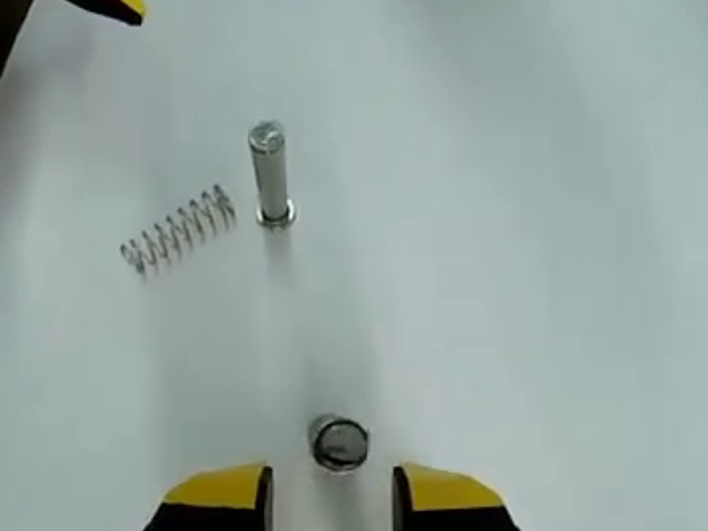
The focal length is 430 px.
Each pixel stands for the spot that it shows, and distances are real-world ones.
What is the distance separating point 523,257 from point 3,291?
0.850 ft

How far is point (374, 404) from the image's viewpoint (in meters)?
0.165

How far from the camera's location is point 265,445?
6.09 inches

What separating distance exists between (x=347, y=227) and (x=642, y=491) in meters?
0.205

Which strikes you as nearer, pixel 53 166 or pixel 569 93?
pixel 53 166

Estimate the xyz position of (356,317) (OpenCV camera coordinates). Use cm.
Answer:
(0.1, 2.2, 17.7)

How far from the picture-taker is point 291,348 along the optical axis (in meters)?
0.169

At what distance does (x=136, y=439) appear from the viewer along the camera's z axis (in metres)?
0.148

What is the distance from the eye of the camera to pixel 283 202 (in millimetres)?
173

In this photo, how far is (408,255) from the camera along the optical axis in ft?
0.621

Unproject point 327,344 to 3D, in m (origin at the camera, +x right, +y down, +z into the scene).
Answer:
(-0.010, 0.032, 0.171)

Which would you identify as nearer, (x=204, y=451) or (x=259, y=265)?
(x=204, y=451)

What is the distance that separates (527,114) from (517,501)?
208 mm

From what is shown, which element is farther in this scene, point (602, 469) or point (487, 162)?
point (487, 162)

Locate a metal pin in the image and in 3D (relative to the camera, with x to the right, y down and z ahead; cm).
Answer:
(339,445), at (-0.5, 6.9, 15.4)

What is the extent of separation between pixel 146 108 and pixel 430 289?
0.177 meters

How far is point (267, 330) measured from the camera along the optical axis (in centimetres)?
17.1

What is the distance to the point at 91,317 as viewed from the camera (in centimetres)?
16.3
